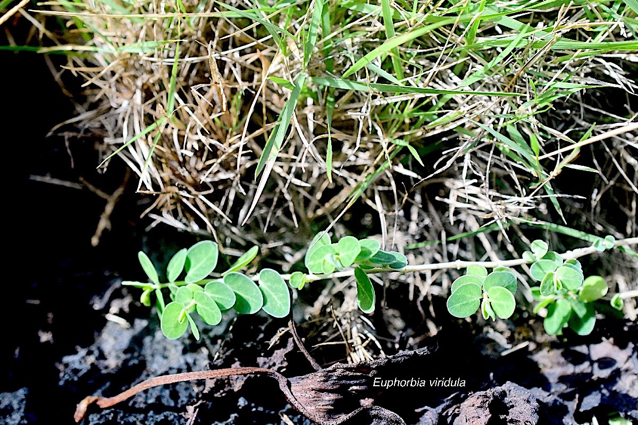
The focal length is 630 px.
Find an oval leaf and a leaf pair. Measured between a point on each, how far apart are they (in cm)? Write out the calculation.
Oval leaf: pixel (274, 294), depth: about 22.1 cm
Leaf pair: pixel (485, 291), depth: about 21.6 cm
Offset across the image: about 7.2 cm
Depth offset = 22.1 - 21.6 = 0.5 cm
Straight-line distance = sqrt(offset across the image^2 + depth offset^2) = sqrt(7.2^2 + 0.5^2) = 7.2 cm
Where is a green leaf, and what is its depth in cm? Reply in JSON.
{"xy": [279, 129], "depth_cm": 21.3}
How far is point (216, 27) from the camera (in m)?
0.245
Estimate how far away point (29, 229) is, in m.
0.260
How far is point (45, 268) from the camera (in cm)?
25.7
